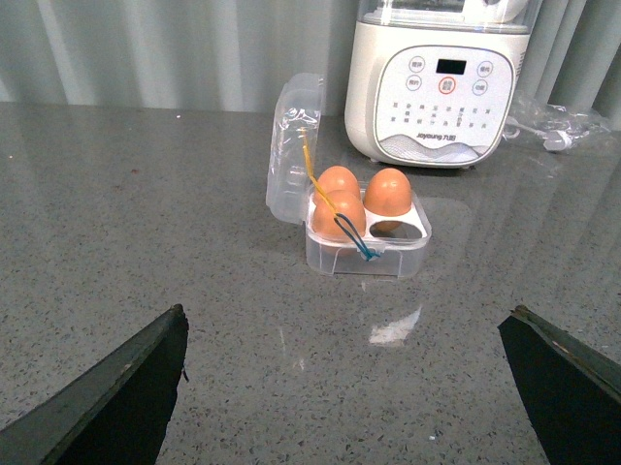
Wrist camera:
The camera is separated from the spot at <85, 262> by 312mm.
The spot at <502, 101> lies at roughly 431mm from the camera.
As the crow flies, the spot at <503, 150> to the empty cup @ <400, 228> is 369mm.
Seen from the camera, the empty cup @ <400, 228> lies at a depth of 327mm.
